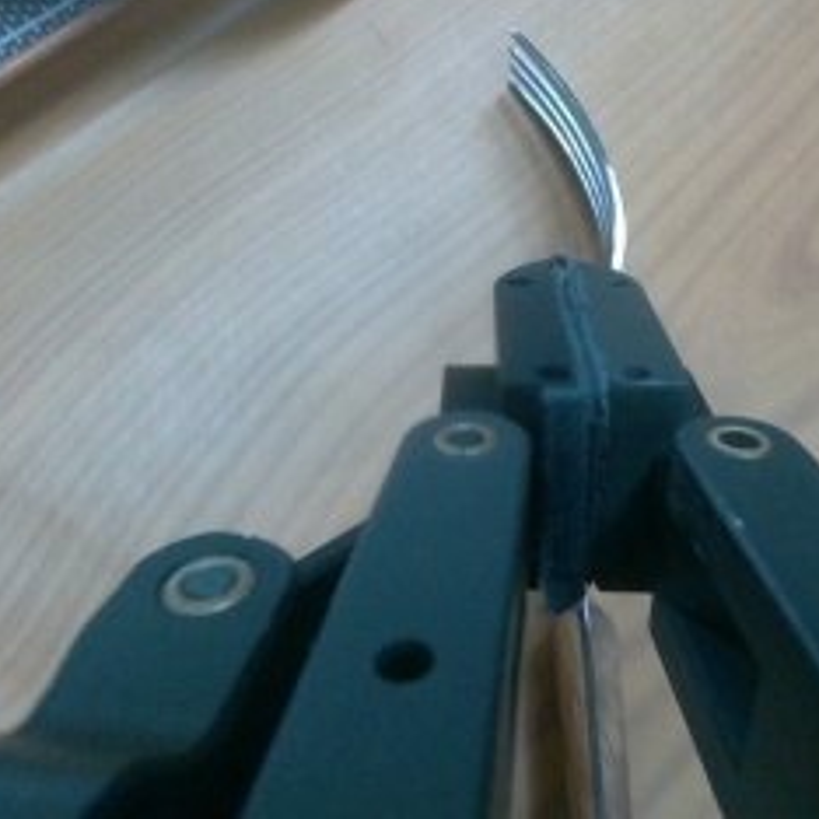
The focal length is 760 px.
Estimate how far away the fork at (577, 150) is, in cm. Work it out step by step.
True span ≈ 4.8 cm
Edge pixels: (511, 34), (625, 235)
Span in the image = √((625 - 511)² + (235 - 34)²) = 231 px
Distance from the camera = focal length × true span / span in the image = 760 × 4.8 / 231 = 15.8 cm
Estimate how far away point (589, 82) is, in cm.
15.7
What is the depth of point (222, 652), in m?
0.056
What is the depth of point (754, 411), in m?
0.153
